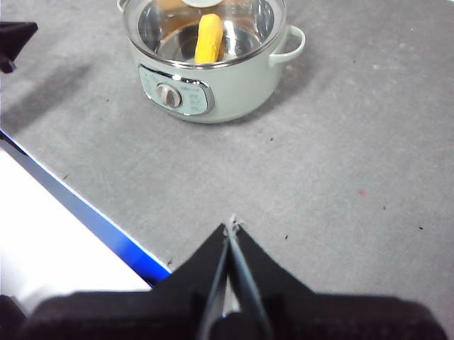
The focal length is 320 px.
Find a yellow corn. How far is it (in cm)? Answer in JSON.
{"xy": [209, 39], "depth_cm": 52.3}
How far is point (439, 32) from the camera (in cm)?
63.6
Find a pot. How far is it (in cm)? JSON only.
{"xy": [213, 78], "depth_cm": 44.0}
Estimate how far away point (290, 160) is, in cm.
50.2
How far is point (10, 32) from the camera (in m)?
0.483
